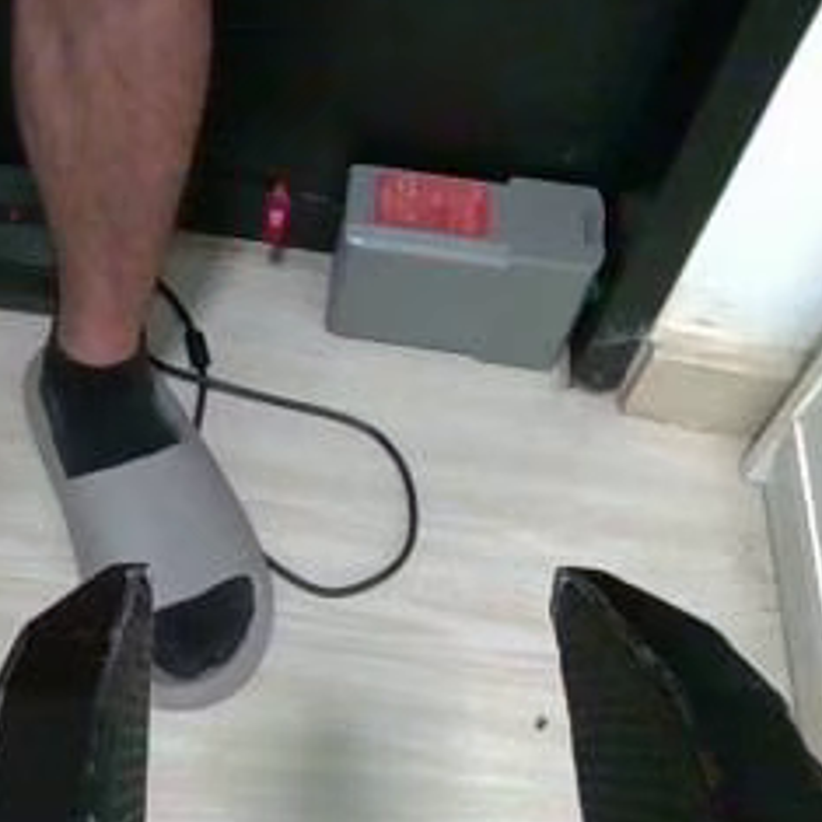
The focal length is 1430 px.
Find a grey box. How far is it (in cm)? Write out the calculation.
Pixel: (449, 267)
Edges: (336, 245), (588, 282)
Span in pixels = √((588 - 336)² + (282 - 245)²) = 255 px
True span ≈ 16.8 cm
Depth = focal length × true span / span in pixels = 1430 × 16.8 / 255 = 94.2 cm
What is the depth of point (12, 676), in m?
0.089
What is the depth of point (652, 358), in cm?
97.1
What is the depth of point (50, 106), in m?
0.706
